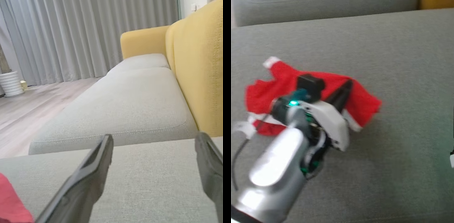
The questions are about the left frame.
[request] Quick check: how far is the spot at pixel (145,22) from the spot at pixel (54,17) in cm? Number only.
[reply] 156
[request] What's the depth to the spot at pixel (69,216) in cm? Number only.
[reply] 7
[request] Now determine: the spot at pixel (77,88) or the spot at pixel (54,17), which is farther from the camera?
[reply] spot at pixel (54,17)
